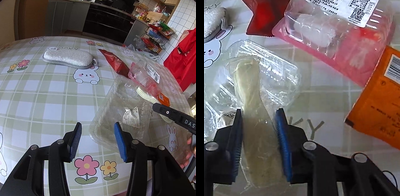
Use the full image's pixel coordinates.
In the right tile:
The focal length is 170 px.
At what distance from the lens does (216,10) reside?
0.26 meters

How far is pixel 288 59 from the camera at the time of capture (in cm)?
20.2

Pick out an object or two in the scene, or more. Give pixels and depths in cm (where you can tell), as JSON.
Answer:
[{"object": "cream strip", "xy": [256, 130], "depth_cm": 10.6}, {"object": "clear tray", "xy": [267, 67]}, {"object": "bench", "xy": [342, 103], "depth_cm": 17.0}]

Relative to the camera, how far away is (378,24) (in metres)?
0.16

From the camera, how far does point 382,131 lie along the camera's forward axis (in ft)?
0.47

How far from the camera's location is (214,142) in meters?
0.08

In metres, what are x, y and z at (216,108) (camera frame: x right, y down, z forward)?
(-0.102, 0.015, 0.187)

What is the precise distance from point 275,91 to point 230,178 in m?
0.12

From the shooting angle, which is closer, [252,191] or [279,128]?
[279,128]

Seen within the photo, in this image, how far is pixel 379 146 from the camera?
147 mm

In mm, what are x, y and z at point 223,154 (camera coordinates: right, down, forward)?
(-36, 29, 73)

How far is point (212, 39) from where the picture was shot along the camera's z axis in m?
0.25

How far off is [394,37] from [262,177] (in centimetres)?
21.7

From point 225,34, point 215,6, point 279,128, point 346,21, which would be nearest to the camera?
point 279,128

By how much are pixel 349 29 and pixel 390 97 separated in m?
0.08

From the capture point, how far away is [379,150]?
0.476ft

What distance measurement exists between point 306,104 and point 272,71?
0.06 meters

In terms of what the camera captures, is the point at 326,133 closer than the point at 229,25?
Yes
